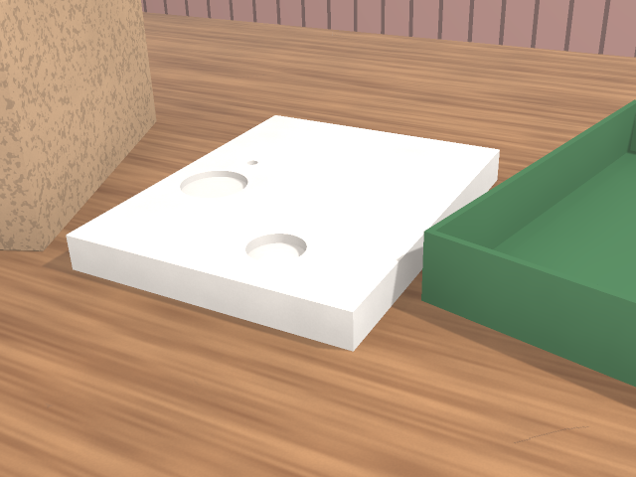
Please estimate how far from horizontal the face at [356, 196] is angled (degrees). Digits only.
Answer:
0
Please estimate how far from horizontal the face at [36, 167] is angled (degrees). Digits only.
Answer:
90
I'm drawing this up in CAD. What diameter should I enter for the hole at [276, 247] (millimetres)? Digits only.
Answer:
26
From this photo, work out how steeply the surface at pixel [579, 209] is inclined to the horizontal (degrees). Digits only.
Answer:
0
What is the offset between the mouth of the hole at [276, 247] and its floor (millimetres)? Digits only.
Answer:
5
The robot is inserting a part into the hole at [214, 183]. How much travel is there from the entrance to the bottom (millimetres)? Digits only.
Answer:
3
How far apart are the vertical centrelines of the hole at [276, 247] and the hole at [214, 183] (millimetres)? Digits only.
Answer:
79
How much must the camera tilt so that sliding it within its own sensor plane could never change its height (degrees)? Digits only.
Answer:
62
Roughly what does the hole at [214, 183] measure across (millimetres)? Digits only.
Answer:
35
